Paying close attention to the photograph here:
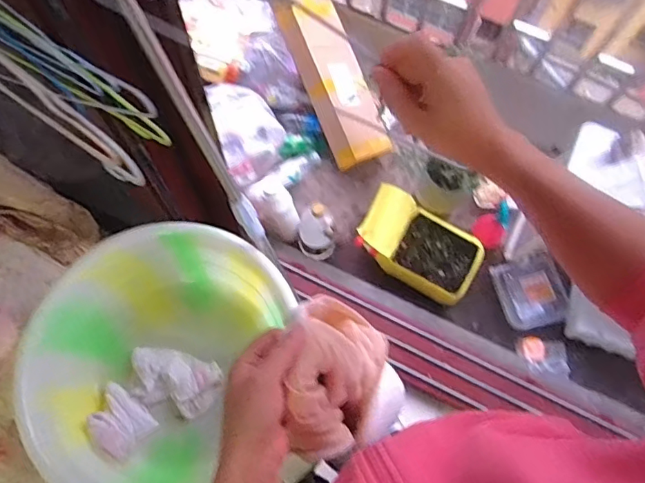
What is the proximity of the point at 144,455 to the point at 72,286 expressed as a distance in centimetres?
33.1

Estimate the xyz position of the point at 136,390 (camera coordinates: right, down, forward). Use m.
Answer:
(-0.352, 0.281, 0.937)

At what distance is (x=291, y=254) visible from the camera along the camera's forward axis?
56.72 inches

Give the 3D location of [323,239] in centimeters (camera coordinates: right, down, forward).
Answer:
(0.3, -0.5, 146.8)

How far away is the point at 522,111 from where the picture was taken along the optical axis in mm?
1667

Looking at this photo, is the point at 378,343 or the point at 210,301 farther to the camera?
the point at 210,301

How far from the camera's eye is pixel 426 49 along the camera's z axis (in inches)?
13.84

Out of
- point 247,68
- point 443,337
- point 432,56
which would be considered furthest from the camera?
point 247,68

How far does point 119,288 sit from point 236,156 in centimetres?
58.2

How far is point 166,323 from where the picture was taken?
1004 millimetres

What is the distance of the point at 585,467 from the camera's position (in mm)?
283

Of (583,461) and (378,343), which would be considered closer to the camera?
(583,461)

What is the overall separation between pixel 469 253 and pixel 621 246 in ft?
3.401

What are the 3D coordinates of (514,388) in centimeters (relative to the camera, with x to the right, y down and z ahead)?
(50.8, 38.7, 130.8)

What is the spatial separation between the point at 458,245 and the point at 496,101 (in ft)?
2.048

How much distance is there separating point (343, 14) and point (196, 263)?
3.681 feet

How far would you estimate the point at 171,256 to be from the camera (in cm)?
95.0

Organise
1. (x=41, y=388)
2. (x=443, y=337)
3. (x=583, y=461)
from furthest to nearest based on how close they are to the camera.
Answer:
(x=443, y=337)
(x=41, y=388)
(x=583, y=461)

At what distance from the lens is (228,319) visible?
1016 millimetres

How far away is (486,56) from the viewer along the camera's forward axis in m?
1.619

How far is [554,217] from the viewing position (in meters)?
0.391

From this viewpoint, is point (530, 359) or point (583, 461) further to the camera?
point (530, 359)

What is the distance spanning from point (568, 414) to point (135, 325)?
3.575 ft
